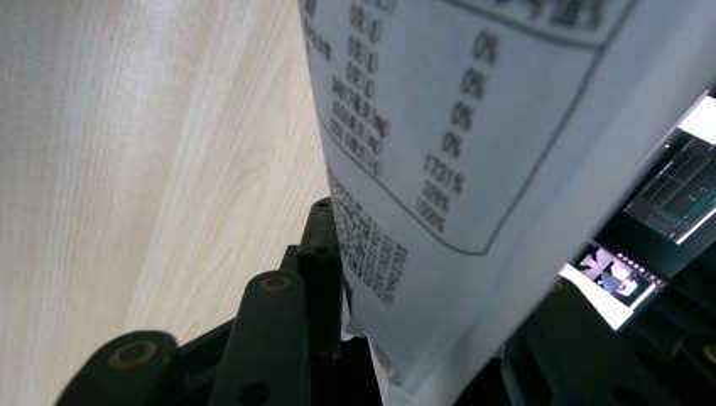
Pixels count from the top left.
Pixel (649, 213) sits 1.298 m from the camera.
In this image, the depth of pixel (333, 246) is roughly 0.087 m.
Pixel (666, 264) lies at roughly 1.305 m from the camera.
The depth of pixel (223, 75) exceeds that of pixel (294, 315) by 0.131 m.
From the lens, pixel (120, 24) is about 0.148 m away.
